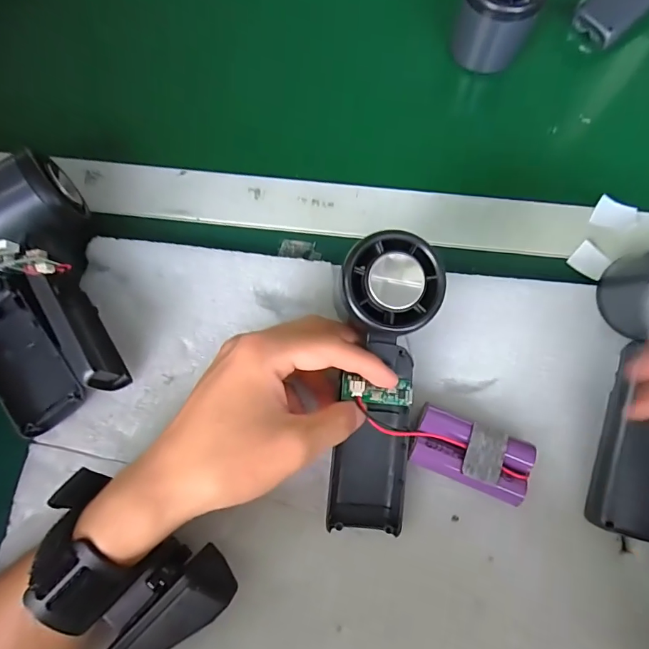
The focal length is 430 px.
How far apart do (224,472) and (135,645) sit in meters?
0.103

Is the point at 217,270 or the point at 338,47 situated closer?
the point at 217,270

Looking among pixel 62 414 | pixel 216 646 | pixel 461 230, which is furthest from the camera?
pixel 461 230

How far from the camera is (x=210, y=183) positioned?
0.315 m

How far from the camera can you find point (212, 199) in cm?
31.3

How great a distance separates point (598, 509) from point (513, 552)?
5.2 cm

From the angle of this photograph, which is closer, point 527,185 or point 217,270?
point 217,270

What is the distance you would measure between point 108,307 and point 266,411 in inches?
6.09

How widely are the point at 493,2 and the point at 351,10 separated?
325 millimetres

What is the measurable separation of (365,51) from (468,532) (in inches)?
22.98

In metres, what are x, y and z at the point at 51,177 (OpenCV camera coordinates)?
(-0.171, -0.092, 0.267)

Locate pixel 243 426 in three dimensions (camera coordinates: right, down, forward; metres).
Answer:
(-0.037, 0.046, 0.194)

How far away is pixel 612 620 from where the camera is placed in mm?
234

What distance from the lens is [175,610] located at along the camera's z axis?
205 mm

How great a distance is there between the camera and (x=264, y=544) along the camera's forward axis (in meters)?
0.247

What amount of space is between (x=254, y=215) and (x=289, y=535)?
21.4cm

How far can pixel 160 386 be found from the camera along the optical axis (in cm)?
27.1

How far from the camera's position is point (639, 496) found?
0.784 feet

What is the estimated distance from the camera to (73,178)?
1.016ft

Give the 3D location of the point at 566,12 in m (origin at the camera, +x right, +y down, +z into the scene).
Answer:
(0.192, -0.247, 0.338)

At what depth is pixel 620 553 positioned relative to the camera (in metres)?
0.243

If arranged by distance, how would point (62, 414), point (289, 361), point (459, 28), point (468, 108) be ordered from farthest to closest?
point (468, 108), point (459, 28), point (62, 414), point (289, 361)
